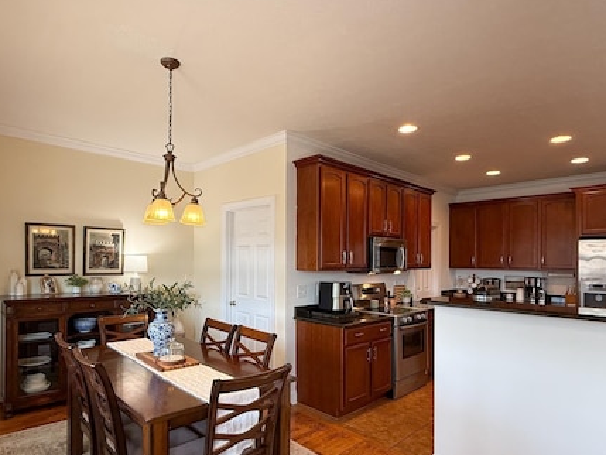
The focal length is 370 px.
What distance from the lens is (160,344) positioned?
2.32 m

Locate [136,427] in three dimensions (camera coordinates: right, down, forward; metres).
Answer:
(-0.99, 1.19, 2.02)

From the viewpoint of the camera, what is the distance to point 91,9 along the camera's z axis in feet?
6.34

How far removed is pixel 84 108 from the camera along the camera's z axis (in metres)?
3.13

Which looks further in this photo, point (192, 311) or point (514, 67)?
point (192, 311)

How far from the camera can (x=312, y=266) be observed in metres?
3.65

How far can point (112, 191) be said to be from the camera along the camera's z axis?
13.8 feet

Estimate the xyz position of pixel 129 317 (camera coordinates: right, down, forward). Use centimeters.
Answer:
(-149, 77, 300)

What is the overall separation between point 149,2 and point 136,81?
35.2 inches

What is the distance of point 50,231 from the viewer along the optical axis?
372 cm

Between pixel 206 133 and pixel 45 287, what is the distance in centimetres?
229

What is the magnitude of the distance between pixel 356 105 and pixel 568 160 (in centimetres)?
315

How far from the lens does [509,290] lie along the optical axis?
6.04 m

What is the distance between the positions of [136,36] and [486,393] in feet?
9.87

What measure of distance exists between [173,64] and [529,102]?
2.67 m

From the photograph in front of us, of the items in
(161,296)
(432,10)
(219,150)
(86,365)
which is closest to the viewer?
(86,365)

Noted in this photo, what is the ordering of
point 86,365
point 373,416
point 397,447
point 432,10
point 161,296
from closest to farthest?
point 86,365 < point 432,10 < point 161,296 < point 397,447 < point 373,416

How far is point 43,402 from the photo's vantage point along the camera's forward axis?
3.15 meters

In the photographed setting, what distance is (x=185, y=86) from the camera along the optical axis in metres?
2.78

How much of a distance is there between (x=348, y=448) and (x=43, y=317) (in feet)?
9.70

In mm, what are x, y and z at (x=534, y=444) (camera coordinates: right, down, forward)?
(1327, 1262, 2139)

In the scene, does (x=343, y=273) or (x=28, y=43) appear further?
(x=343, y=273)

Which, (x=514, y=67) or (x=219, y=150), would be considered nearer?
(x=514, y=67)
